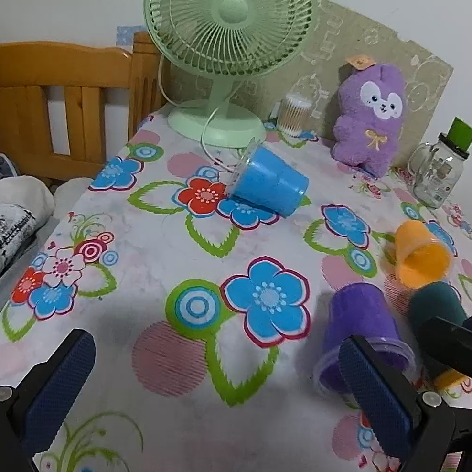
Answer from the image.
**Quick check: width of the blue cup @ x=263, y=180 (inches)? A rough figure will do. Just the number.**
3

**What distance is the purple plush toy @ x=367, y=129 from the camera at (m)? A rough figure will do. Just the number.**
0.44

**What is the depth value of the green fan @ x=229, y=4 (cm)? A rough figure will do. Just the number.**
25

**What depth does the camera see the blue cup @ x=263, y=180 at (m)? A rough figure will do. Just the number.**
0.31

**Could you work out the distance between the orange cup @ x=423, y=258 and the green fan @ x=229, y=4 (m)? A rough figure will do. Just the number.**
0.39

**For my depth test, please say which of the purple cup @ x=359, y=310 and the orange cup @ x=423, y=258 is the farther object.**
orange cup

